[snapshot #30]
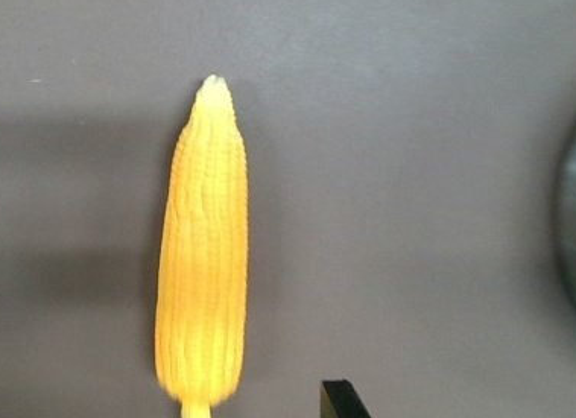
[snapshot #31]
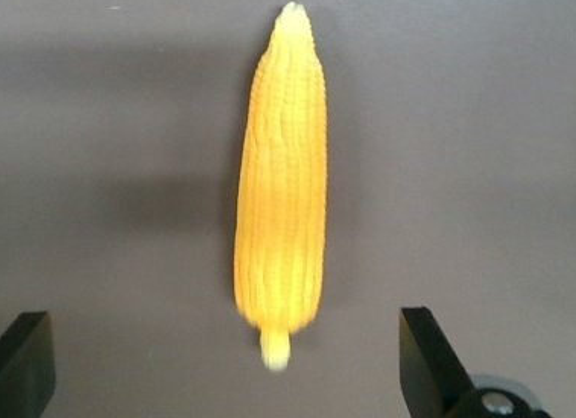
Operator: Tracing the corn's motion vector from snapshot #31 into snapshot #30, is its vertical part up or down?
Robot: down
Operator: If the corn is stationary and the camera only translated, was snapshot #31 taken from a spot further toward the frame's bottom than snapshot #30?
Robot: yes
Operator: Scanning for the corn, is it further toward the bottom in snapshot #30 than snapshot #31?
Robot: yes
